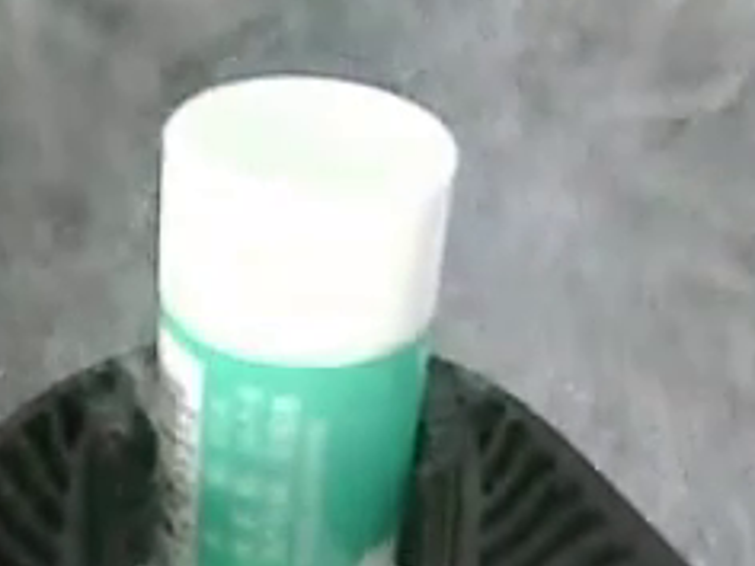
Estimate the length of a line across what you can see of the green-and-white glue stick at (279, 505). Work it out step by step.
Physical size ≈ 2.0 cm
Edges: (165, 499), (401, 513)
Size in the image = √((401 - 165)² + (513 - 499)²) = 236 px
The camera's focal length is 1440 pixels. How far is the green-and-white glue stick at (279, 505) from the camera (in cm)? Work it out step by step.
Depth = focal length × physical size / size in the image = 1440 × 2.0 / 236 = 12.2 cm
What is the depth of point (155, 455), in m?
0.123
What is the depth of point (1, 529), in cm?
10.6
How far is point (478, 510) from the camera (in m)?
0.113
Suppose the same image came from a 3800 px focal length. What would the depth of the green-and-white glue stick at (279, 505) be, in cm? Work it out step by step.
Depth = focal length × physical size / size in the image = 3800 × 2.0 / 236 = 32.2 cm
